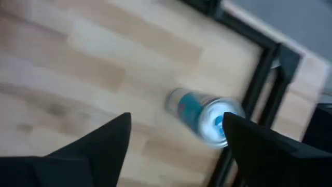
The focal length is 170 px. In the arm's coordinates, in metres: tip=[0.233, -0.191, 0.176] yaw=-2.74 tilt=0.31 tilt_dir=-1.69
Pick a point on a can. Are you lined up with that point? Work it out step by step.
Can: at (205, 114)
Where the gripper would land: (154, 93)
Gap right in the image ~ 0.038 m
Gap up in the image ~ -0.010 m
Image right, in the arm's axes = (cos(yaw), sin(yaw)) = (cos(-2.74), sin(-2.74)) = (-0.920, -0.391)
Image up, in the arm's axes = (-sin(yaw), cos(yaw)) = (0.391, -0.920)
Move = gap right * image right + gap up * image up = 0.038 * (-0.920, -0.391) + (-0.010) * (0.391, -0.920) = (-0.039, -0.006) m
New position = tip + move = (0.233, -0.191) + (-0.039, -0.006) = (0.194, -0.197) m
Length of the move = sqrt((-0.039)**2 + (-0.006)**2) = 0.039 m
Lined up (within 0.02 m)? 0.039 >= 0.02, so no
